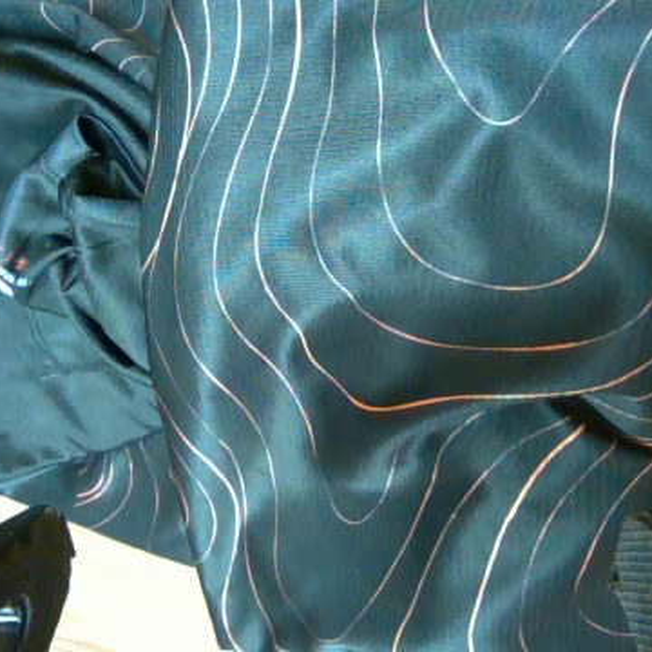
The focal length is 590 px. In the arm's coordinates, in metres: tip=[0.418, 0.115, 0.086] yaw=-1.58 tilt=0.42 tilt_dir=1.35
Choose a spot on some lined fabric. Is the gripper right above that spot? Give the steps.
Lined fabric: pixel (457, 272)
Where the gripper would land: (445, 382)
Error right in the image: about 0.002 m
Error up in the image: about 0.029 m
Image right, in the arm's axes = (cos(yaw), sin(yaw)) = (cos(-1.58), sin(-1.58)) = (-0.009, -1.000)
Image up, in the arm's axes = (-sin(yaw), cos(yaw)) = (1.000, -0.009)
Move = error right * image right + error up * image up = 0.002 * (-0.009, -1.000) + 0.029 * (1.000, -0.009) = (0.029, -0.002) m
Target = tip + move = (0.418, 0.115) + (0.029, -0.002) = (0.447, 0.113) m
Length of the move = sqrt(0.029^2 + (-0.002)^2) = 0.029 m
Lined up (within 0.02 m)? 0.029 >= 0.02, so no
